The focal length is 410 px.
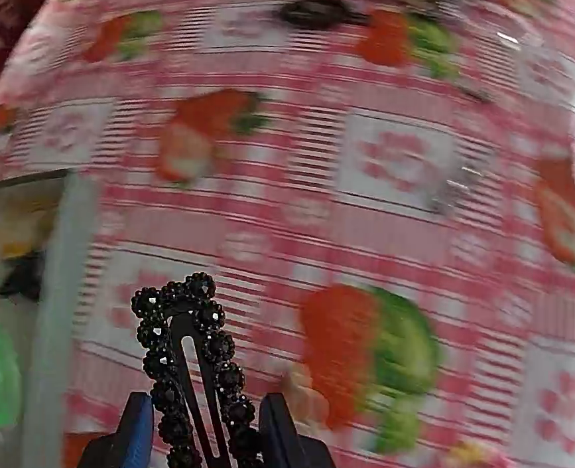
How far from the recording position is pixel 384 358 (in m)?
0.200

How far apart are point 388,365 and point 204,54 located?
26.7 cm

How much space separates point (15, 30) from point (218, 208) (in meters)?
0.917

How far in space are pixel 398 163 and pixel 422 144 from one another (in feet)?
0.077

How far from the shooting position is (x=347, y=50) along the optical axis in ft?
0.952

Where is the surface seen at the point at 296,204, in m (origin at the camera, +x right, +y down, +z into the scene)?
(0.005, -0.018, 0.241)

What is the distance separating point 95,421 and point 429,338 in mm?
195

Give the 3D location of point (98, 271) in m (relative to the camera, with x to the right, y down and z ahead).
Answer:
(-0.121, 0.022, 0.241)

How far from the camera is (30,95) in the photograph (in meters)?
0.339

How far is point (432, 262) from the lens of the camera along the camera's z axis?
0.218 m

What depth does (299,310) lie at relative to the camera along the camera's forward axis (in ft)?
0.708

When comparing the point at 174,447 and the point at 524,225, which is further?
the point at 524,225

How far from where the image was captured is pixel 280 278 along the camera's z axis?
0.735ft

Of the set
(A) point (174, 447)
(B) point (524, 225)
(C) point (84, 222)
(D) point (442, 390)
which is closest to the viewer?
(A) point (174, 447)

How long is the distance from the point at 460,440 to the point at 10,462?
27.3 cm

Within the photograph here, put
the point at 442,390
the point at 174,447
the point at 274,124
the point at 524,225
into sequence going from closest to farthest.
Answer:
the point at 174,447
the point at 442,390
the point at 524,225
the point at 274,124

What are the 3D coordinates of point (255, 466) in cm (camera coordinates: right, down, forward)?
(-0.7, 6.8, 10.6)

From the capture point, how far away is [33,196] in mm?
258

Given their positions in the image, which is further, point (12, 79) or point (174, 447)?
point (12, 79)

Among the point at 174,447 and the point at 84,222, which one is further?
the point at 84,222

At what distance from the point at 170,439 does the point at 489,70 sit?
0.317 m

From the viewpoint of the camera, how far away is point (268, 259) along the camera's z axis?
0.753 ft

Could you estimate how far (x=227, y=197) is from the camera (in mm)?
249
